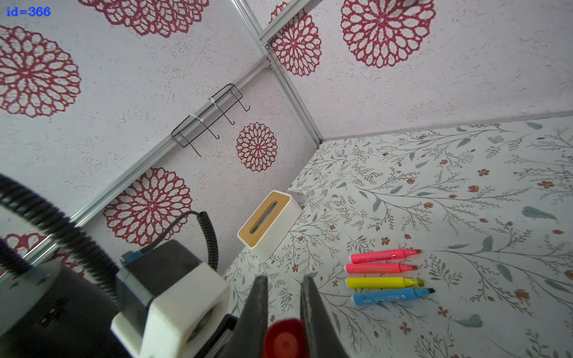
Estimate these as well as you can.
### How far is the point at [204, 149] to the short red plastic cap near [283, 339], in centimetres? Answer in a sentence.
The 3D distance between the point at [204, 149] and the short red plastic cap near [283, 339] comes to 64.2 cm.

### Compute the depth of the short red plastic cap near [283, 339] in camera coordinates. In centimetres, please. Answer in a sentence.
From the viewpoint of this photo, the short red plastic cap near [283, 339] is 6.0 cm away.

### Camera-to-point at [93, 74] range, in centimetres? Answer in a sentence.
Judging by eye, the point at [93, 74] is 48.2 cm from the camera.

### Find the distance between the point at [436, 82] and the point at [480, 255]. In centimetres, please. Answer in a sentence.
In the real scene, the point at [436, 82] and the point at [480, 255] are separated by 38.1 cm, point to point.

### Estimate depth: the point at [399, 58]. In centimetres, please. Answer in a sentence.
From the lens, the point at [399, 58] is about 49.9 cm away.

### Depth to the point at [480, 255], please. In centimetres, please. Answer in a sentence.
From the lens, the point at [480, 255] is about 29.1 cm away.

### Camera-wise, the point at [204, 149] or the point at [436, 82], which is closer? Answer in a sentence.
Of the point at [436, 82] and the point at [204, 149], the one nearer the lens is the point at [436, 82].

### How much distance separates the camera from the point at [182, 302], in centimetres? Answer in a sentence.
The point at [182, 302] is at a depth of 8.8 cm.

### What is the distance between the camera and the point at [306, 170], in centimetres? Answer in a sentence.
The range from the camera to the point at [306, 170] is 74.9 cm.

